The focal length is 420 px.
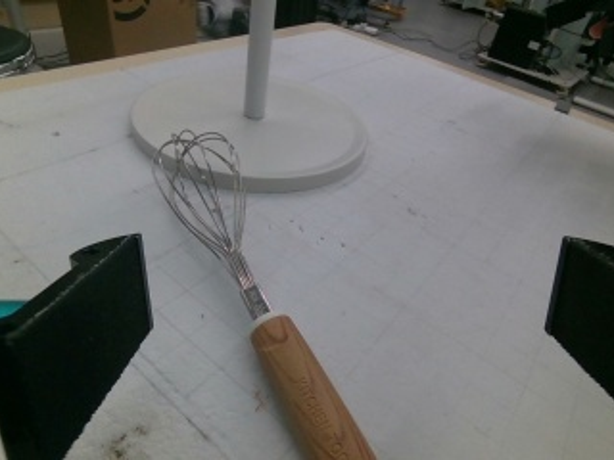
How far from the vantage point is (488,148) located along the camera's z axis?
439mm

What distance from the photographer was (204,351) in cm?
20.1

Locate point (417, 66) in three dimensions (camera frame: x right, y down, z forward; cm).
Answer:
(16.6, -24.7, 62.4)

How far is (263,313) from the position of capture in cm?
20.1

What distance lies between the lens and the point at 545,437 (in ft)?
0.642

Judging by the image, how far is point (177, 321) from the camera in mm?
212

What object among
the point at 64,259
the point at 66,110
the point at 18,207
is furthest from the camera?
the point at 66,110

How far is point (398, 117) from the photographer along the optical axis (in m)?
0.461

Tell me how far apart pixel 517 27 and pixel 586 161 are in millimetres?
2773

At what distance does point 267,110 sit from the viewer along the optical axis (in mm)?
395

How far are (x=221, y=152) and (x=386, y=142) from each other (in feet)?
0.549

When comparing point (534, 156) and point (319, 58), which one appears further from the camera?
point (319, 58)

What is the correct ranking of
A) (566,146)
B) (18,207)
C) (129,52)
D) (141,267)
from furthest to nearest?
(129,52), (566,146), (18,207), (141,267)

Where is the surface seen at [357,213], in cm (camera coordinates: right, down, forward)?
(3.8, -1.2, 30.9)

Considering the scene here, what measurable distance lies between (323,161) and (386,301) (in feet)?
0.454

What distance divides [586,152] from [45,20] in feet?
8.177

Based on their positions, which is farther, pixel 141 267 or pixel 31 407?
pixel 141 267

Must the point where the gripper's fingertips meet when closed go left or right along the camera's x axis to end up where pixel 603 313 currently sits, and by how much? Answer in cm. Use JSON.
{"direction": "right", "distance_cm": 4.7}

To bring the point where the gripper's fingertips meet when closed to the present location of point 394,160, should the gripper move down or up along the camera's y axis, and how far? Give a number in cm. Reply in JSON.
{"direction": "up", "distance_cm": 7.2}

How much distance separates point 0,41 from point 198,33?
3.733ft

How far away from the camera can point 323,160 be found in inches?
13.36

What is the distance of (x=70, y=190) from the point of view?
0.277 m

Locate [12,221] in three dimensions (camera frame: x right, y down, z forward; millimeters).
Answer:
(-176, -5, 247)

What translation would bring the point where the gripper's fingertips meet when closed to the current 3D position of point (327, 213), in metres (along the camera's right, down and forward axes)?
(0.005, -0.019, 0.189)

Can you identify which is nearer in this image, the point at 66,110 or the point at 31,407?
the point at 31,407

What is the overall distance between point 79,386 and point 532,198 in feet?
1.276

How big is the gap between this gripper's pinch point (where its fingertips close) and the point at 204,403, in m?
0.111
